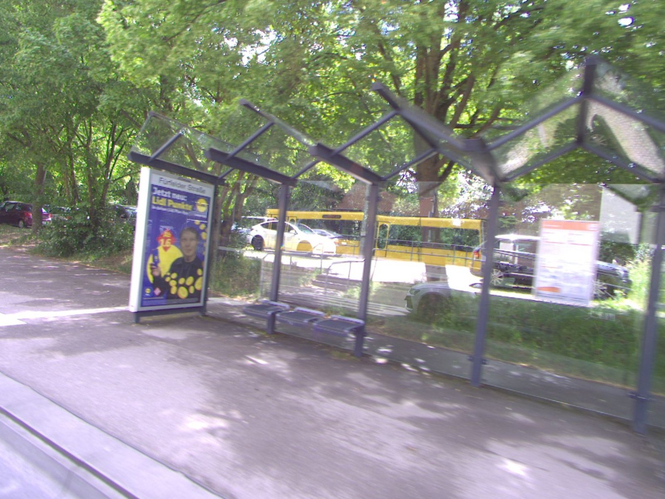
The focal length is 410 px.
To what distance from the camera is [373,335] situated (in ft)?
23.7

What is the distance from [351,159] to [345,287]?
6.82m

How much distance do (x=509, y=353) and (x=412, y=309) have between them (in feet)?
7.15

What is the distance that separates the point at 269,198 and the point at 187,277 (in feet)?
109

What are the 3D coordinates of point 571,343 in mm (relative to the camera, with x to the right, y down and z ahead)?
(4264, 1610, 7420)

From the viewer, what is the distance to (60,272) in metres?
10.8

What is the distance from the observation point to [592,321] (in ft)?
25.2

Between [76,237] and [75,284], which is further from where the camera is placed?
[76,237]

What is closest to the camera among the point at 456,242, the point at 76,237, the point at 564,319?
the point at 564,319

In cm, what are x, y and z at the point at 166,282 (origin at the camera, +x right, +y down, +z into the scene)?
(-253, 49, 617)

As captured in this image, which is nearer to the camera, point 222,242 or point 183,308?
point 183,308

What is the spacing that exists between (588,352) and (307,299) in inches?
216

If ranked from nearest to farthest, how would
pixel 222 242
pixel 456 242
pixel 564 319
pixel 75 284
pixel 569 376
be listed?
pixel 569 376
pixel 564 319
pixel 75 284
pixel 222 242
pixel 456 242

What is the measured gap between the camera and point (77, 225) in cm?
1423

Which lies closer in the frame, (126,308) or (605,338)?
(126,308)

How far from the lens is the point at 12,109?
11.3 metres

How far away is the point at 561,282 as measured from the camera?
4.36m

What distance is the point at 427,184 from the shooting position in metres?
8.84

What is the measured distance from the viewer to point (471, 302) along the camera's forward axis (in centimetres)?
886

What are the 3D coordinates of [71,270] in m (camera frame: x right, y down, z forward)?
(-7.41, 0.59, 11.40)

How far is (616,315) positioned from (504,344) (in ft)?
9.00

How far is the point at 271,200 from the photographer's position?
39042mm

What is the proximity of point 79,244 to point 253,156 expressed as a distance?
10997mm
